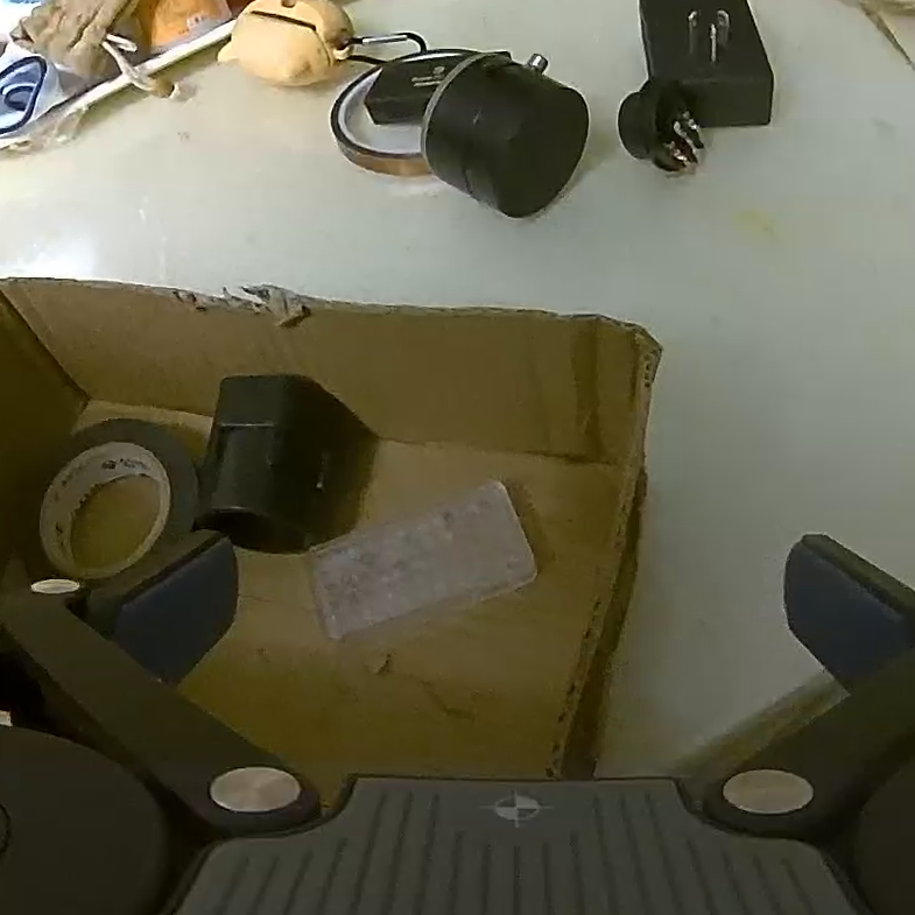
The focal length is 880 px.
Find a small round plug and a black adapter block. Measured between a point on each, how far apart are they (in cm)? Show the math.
Small round plug: at (661, 129), depth ~ 35.2 cm
Black adapter block: at (282, 460), depth ~ 26.0 cm
Gap across the image ~ 18.0 cm
Depth gap = 35.2 - 26.0 = 9.2 cm
Distance = sqrt(gap across the image**2 + depth gap**2) = sqrt(18.0**2 + 9.2**2) = 20.2 cm
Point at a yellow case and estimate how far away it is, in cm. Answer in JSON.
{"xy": [286, 28], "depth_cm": 41.4}
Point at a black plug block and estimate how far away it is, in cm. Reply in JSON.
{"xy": [705, 54], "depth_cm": 37.3}
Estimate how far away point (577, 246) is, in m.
0.35
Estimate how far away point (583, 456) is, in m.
0.27
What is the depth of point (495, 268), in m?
0.35
